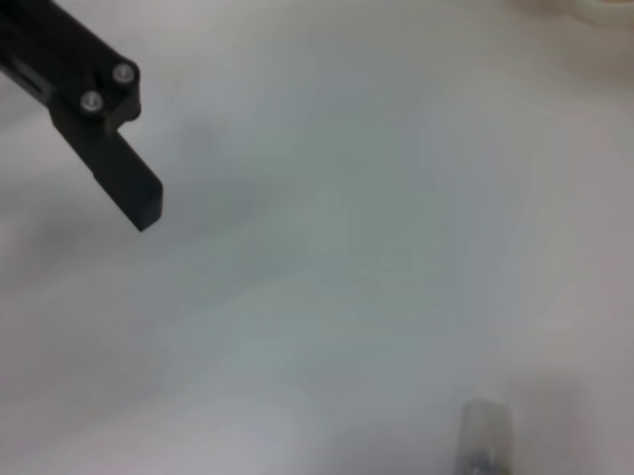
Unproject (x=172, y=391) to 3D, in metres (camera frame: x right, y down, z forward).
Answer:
(-0.051, 0.052, 0.205)

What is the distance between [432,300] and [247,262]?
0.226 feet

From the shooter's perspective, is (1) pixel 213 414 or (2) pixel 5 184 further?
(2) pixel 5 184

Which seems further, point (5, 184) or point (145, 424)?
point (5, 184)

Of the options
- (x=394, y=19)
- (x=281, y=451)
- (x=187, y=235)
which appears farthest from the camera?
(x=394, y=19)

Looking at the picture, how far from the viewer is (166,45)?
0.260 metres

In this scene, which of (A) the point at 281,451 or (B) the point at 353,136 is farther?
(B) the point at 353,136

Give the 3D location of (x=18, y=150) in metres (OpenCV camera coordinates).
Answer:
(-0.122, -0.035, 0.243)

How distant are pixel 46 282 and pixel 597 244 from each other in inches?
7.95

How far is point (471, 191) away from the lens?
9.05 inches

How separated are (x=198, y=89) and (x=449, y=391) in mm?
155

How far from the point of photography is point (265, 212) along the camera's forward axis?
229mm

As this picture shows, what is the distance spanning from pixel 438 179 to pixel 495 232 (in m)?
0.030

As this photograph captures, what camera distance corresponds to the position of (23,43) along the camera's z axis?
14.1 cm

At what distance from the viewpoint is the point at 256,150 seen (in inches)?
9.43

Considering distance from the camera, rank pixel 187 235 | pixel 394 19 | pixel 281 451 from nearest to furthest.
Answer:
pixel 281 451, pixel 187 235, pixel 394 19

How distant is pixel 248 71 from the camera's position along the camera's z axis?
0.254m

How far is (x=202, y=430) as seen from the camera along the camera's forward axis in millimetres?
200

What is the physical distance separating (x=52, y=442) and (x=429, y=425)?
0.125m

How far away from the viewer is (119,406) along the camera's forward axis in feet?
0.669

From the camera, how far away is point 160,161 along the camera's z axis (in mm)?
239

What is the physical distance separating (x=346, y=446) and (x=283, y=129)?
4.87 inches

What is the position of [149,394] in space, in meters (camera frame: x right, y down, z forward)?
(-0.059, 0.053, 0.205)
